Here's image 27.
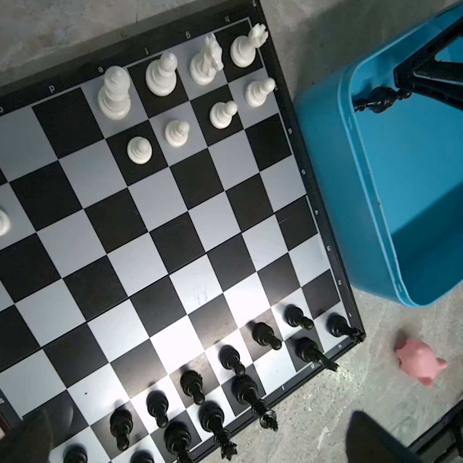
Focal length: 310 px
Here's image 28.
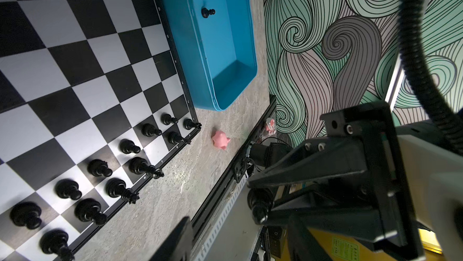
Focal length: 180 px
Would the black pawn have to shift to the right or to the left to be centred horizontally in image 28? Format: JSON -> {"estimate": "right"}
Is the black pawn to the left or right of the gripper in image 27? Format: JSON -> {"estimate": "left"}
